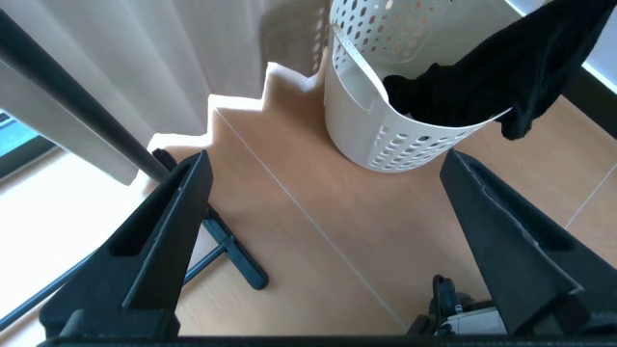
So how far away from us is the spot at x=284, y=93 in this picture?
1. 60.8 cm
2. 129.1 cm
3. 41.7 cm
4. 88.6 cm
4
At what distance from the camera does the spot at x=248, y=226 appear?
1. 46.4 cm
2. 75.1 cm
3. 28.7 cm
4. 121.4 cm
2
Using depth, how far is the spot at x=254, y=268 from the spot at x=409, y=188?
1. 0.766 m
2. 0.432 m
2
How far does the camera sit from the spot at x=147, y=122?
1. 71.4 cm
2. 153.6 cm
1
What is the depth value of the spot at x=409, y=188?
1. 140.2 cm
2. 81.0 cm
2
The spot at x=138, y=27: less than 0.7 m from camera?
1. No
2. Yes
2
